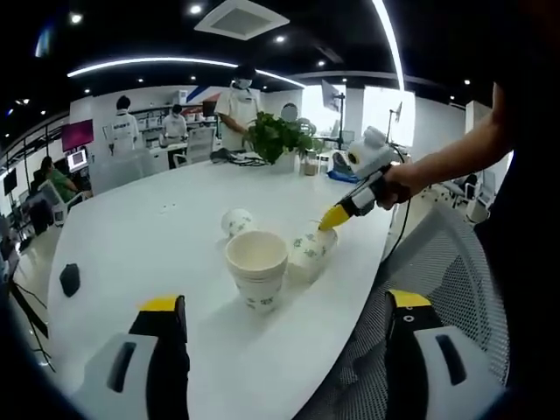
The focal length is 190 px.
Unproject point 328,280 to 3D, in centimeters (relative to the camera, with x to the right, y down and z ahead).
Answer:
(7.7, 12.1, 29.6)

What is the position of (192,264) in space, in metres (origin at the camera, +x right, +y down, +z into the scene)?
(-0.174, 0.105, 0.312)

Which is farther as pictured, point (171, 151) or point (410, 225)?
point (171, 151)

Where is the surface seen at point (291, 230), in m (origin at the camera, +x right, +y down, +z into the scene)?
(0.019, 0.049, 0.440)

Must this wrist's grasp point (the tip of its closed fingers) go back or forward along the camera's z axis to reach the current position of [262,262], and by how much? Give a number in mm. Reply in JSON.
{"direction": "forward", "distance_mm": 114}

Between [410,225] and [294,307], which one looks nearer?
[294,307]

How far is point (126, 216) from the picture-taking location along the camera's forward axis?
454 mm

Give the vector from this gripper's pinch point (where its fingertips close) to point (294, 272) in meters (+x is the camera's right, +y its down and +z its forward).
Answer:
(0.020, 0.053, 0.168)

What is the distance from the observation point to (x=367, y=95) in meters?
4.568

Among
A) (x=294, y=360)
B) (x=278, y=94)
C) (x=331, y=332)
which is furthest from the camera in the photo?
(x=278, y=94)

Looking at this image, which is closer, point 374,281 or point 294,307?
point 294,307

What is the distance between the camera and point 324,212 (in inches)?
21.14

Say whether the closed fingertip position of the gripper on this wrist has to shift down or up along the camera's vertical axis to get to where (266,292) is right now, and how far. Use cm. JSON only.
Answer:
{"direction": "down", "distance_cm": 5.1}

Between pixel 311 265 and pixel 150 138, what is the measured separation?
18.004ft

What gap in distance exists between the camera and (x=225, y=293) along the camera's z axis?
0.262 meters

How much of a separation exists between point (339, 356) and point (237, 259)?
0.604ft

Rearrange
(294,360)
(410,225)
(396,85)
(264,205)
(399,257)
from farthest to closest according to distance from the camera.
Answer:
(396,85)
(410,225)
(264,205)
(399,257)
(294,360)

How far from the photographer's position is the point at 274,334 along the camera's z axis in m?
0.203

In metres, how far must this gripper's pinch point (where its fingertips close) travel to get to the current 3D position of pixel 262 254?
0.117

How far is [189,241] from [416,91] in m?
6.331

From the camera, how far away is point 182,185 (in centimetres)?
72.9

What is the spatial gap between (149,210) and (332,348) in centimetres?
63.4

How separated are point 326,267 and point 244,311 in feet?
0.556

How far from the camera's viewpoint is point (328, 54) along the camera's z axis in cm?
324.1

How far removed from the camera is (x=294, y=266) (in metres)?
0.286

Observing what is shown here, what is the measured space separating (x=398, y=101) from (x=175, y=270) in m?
6.235

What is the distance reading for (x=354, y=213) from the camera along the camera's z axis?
274mm
